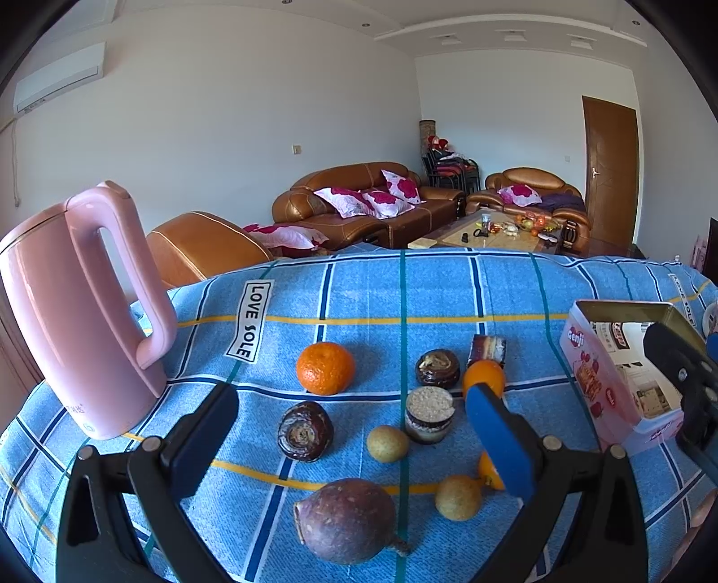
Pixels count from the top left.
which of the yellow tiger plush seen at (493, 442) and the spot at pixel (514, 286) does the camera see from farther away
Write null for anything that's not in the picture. null
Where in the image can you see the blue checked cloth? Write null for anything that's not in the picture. (368, 291)
